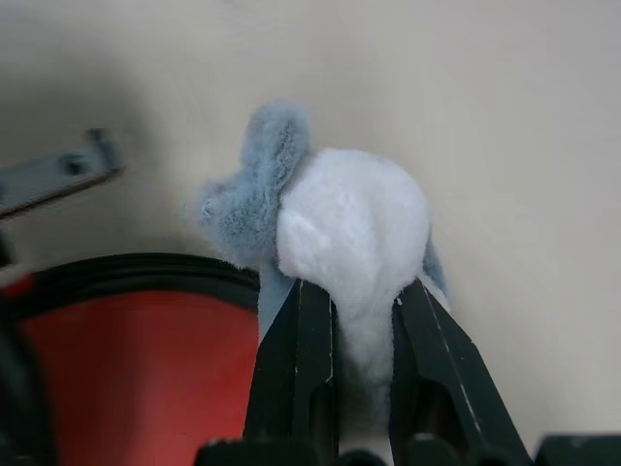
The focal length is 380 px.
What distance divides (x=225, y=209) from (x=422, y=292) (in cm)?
4.2

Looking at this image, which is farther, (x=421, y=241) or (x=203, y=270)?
(x=203, y=270)

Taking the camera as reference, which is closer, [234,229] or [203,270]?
[234,229]

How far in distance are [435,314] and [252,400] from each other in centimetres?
3.5

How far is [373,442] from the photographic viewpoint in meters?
0.07

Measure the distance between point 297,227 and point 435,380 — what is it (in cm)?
3.6

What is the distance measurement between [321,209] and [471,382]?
0.04 meters

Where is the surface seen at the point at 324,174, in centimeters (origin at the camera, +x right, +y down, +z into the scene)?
(0.4, -1.2, 7.7)

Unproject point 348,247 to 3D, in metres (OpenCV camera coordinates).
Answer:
(0.008, 0.003, 0.071)

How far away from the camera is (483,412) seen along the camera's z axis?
0.191ft

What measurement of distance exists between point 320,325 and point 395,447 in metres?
0.03

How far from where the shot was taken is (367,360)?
6.9 centimetres

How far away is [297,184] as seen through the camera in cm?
7.8

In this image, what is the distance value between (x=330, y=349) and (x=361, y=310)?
1.0 cm

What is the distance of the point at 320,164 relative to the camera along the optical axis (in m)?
0.08

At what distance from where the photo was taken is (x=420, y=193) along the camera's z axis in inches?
3.25

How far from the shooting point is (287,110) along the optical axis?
8.0cm

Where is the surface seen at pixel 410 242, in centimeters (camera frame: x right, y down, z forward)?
(2.1, 0.2, 7.5)

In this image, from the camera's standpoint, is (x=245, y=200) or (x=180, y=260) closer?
(x=245, y=200)

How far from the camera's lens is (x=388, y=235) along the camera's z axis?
0.07 meters

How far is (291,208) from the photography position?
77 mm
